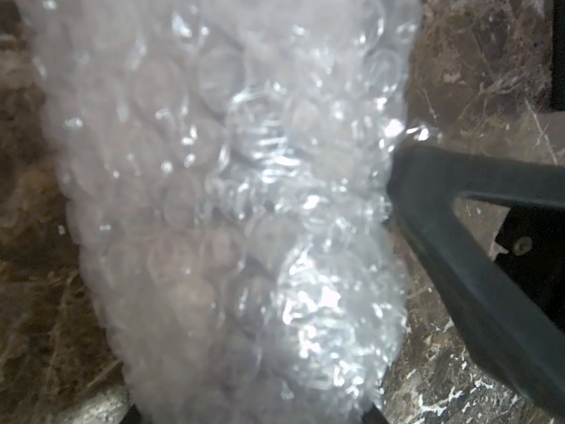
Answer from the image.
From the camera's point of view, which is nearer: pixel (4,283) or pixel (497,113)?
pixel (4,283)
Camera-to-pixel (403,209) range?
0.089 m
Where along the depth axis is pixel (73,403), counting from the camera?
0.096 m
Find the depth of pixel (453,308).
0.104 m
